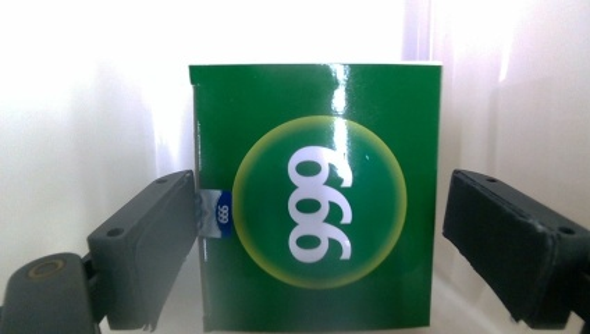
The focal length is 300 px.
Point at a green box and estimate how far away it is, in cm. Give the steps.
Position in the image: (316, 139)
Opposite edges: (216, 197), (434, 197)
Size in the image = 434 - 216 = 218 px
Real size ≈ 5.9 cm
Distance from the camera = focal length × real size / size in the image = 300 × 5.9 / 218 = 8.1 cm
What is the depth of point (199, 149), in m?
0.08
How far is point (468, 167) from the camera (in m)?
0.18
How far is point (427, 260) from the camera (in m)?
0.08
